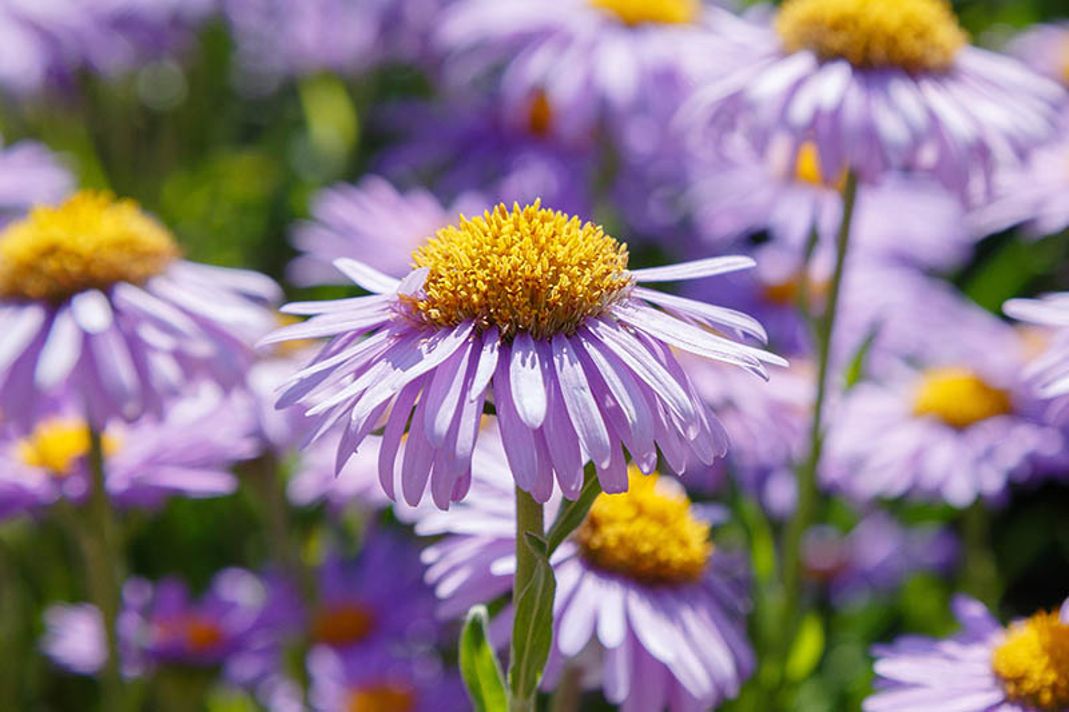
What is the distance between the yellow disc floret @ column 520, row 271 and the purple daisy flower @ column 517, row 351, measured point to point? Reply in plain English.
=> Going straight from the yellow disc floret @ column 520, row 271 to the purple daisy flower @ column 517, row 351 covers 0.8 centimeters.
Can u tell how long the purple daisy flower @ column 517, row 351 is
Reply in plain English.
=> The overall length of the purple daisy flower @ column 517, row 351 works out to 4.1 centimeters.
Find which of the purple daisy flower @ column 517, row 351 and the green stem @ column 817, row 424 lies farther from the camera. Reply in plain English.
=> Out of the purple daisy flower @ column 517, row 351 and the green stem @ column 817, row 424, the one further from the camera is the green stem.
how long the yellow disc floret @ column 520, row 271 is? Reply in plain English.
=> At full length, the yellow disc floret @ column 520, row 271 measures close to 1.9 centimeters.
